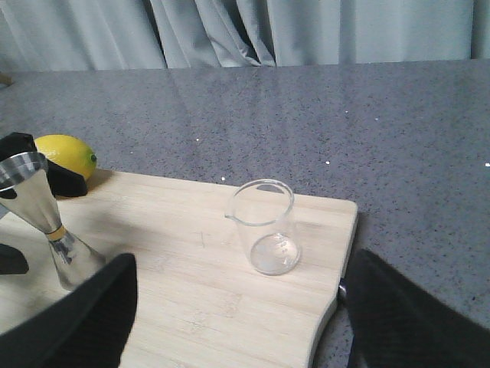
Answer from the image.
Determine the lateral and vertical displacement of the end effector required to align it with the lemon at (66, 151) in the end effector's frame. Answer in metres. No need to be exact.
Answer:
left 0.19 m; down 0.05 m
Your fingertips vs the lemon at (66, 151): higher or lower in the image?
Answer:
lower
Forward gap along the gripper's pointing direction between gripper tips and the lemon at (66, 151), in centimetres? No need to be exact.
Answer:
29 cm
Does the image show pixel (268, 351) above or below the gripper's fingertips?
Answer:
below
